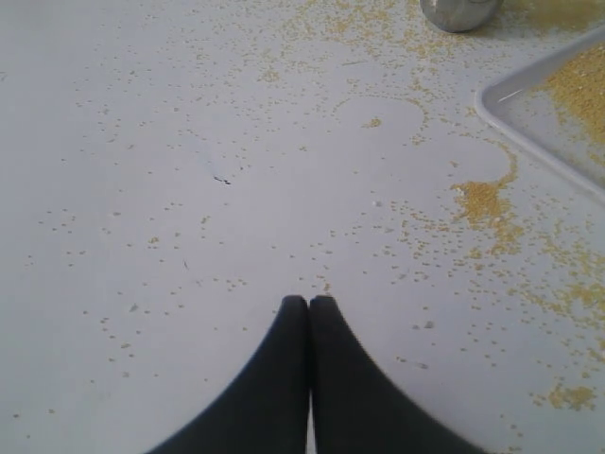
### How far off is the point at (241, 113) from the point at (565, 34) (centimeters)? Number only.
29.1

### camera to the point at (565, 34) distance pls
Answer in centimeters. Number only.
40.9

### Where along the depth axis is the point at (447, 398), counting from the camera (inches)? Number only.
8.4

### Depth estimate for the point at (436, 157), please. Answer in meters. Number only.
0.317

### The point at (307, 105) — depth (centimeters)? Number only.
36.4

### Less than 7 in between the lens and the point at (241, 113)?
no

